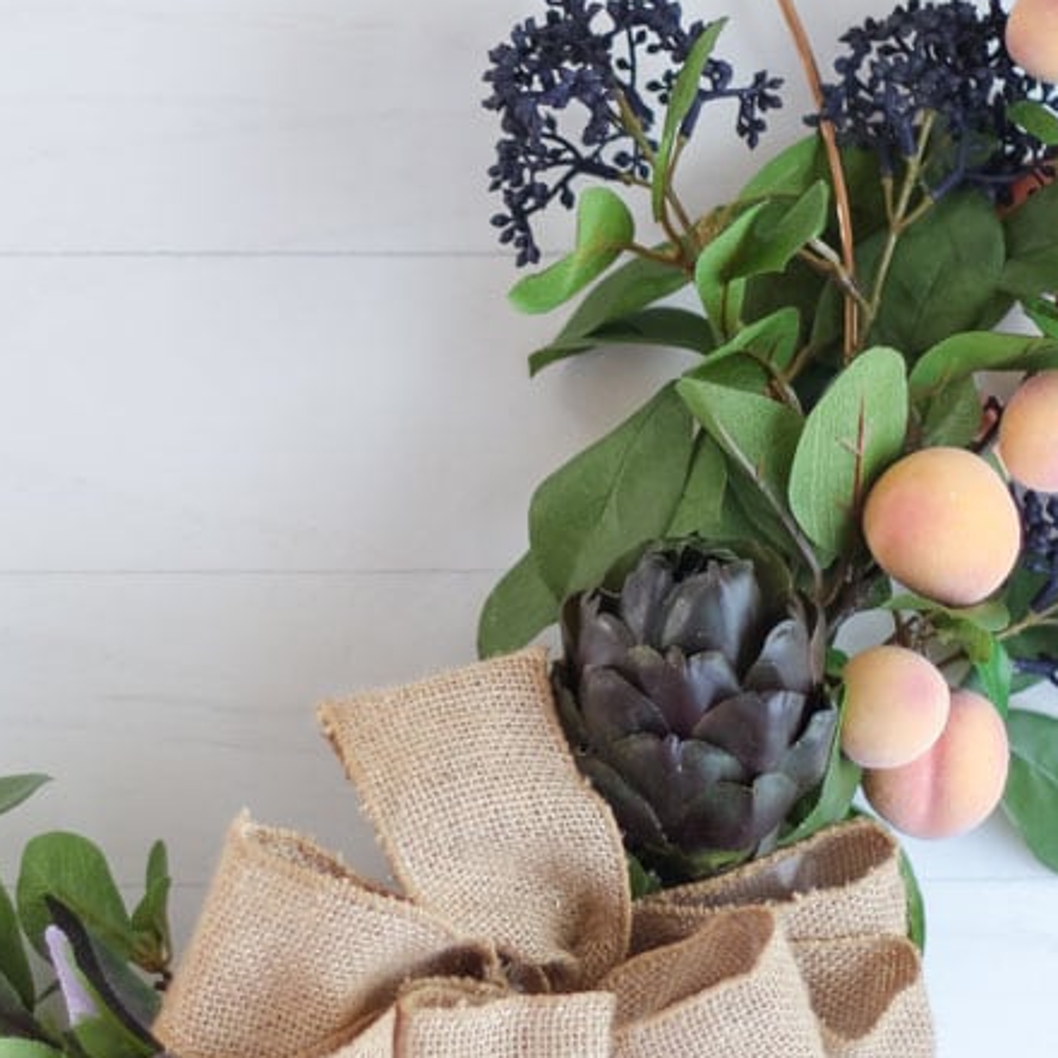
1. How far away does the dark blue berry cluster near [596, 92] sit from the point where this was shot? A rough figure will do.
82 cm
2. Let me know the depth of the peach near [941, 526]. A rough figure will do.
80 cm
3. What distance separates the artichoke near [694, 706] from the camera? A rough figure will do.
76 cm
